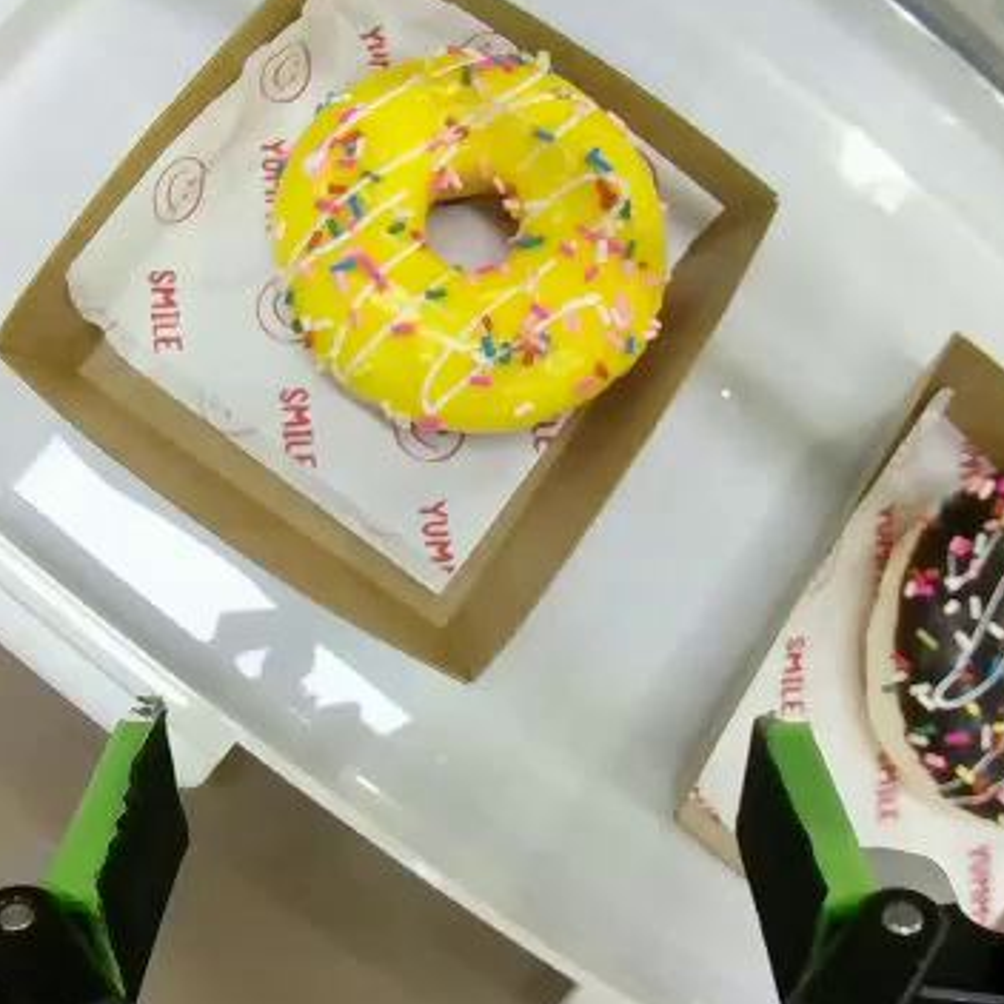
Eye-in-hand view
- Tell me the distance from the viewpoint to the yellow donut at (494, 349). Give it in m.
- Looks like 0.222 m.
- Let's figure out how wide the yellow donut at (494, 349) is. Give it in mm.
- Close to 89 mm.
